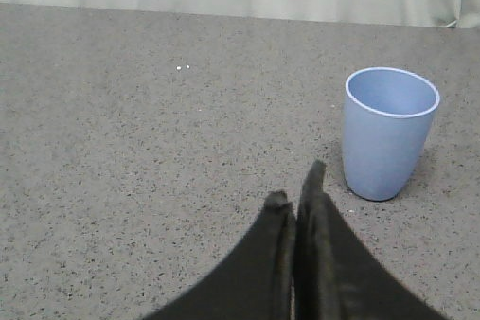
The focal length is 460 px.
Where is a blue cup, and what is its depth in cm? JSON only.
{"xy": [392, 103], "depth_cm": 43.4}
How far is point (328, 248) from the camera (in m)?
0.090
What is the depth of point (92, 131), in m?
0.486
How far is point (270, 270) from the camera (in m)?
0.081
